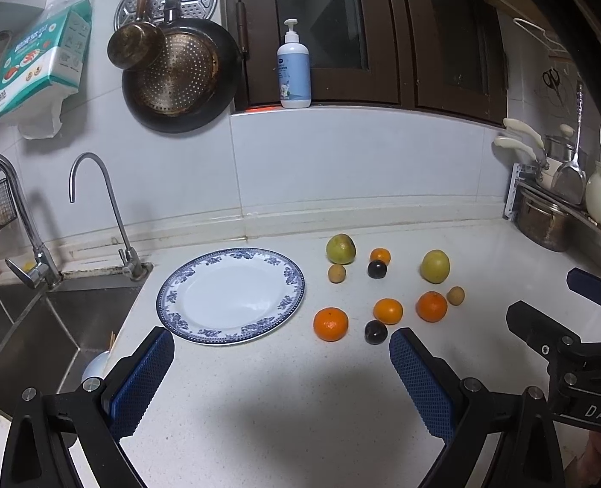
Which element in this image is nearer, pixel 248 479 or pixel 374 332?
pixel 248 479

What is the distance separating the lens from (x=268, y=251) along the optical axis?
449mm

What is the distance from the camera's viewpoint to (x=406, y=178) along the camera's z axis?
52.9 cm

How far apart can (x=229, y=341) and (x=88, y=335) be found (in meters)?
0.480

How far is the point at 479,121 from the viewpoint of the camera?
0.541 metres

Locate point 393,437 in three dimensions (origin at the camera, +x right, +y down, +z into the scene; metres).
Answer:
(0.088, 0.171, 0.179)

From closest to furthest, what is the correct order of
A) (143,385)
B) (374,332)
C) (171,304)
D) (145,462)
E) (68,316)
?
(143,385) < (145,462) < (374,332) < (171,304) < (68,316)

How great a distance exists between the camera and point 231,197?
500 mm

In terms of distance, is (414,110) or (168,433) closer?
(168,433)

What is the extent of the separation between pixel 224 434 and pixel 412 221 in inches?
21.39

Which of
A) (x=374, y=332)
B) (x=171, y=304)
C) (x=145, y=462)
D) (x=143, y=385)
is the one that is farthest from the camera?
(x=171, y=304)

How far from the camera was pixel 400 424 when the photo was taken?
190mm

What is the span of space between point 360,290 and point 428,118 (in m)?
0.398

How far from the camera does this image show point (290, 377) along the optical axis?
0.811 ft

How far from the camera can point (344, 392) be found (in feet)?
0.751

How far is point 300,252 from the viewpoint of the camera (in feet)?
1.538

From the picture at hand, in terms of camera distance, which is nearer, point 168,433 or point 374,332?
point 168,433

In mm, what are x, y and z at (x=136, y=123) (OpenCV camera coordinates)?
(-310, -238, 395)

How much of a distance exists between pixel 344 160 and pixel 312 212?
124 millimetres

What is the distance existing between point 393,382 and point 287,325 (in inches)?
5.79

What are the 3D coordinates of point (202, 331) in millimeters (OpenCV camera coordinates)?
(-118, 107, 292)

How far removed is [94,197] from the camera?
443 mm

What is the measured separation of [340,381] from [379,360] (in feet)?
0.168
